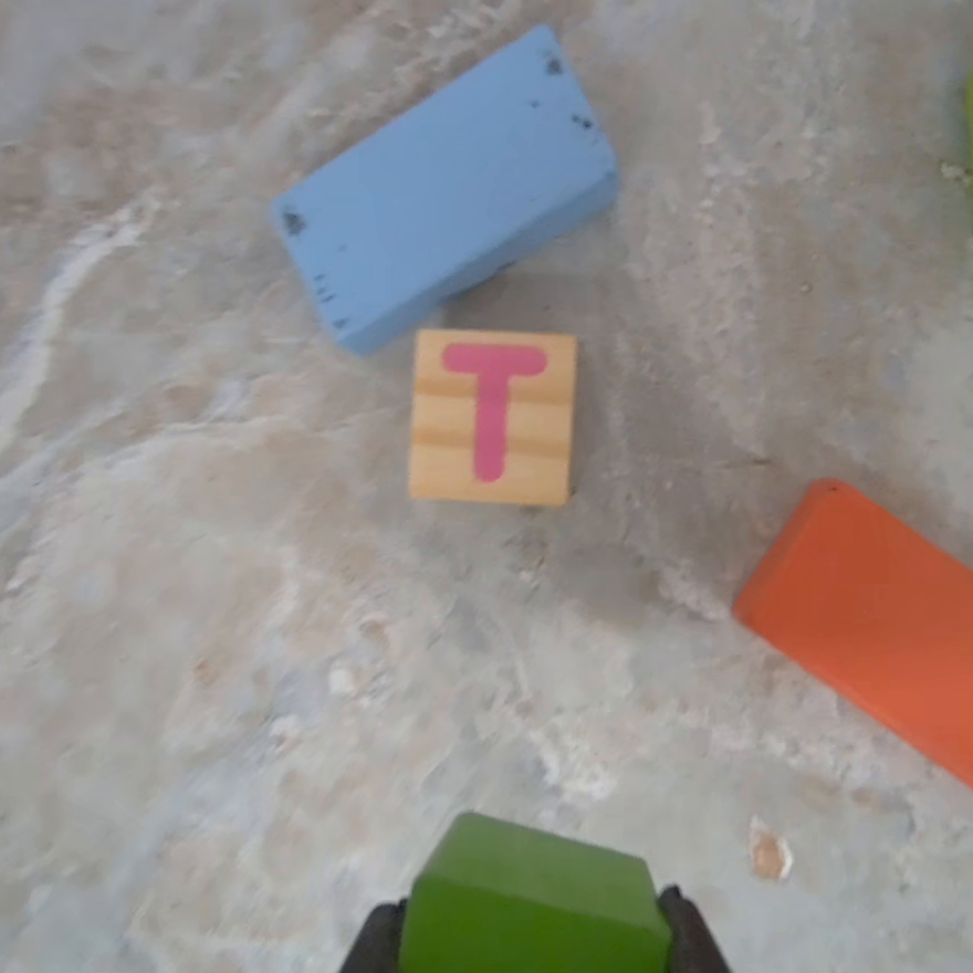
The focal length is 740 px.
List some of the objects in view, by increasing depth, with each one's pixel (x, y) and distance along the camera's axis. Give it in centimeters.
1. blue block: [511, 155]; 13.6 cm
2. wooden letter cube: [492, 416]; 13.9 cm

